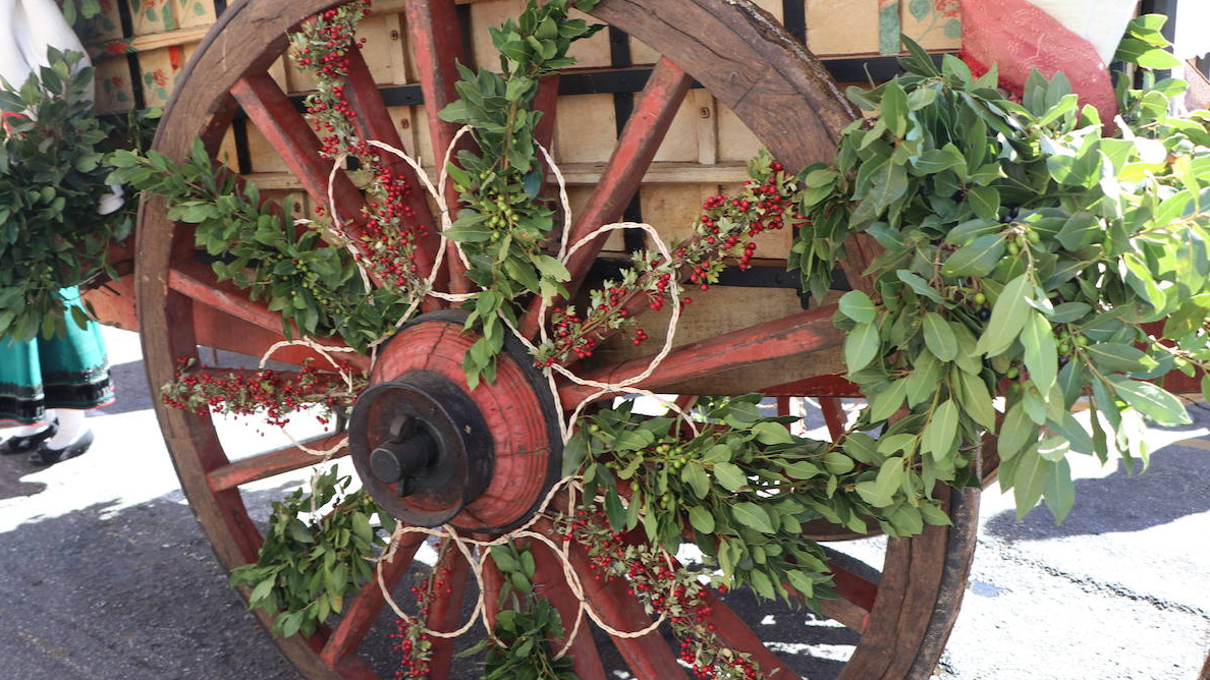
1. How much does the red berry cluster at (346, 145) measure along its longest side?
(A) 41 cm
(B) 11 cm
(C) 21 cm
A
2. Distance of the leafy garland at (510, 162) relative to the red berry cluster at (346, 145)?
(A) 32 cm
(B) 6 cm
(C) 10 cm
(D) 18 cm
A
